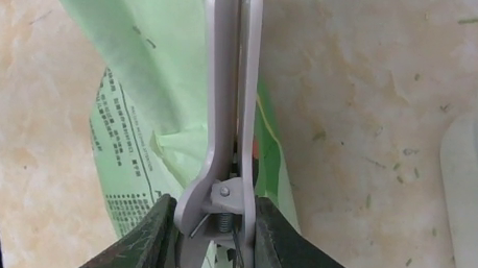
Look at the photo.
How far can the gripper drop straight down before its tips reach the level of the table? 17.2 cm
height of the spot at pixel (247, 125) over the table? 19.1 cm
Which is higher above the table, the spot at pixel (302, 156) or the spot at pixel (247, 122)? The spot at pixel (247, 122)
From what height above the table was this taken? 32.0 cm
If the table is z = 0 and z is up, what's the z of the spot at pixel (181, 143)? 12.7 cm
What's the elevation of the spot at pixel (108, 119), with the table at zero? 7.3 cm
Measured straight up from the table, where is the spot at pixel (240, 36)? 19.4 cm
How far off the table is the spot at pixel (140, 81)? 14.2 cm
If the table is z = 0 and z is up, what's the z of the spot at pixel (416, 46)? 0.0 cm
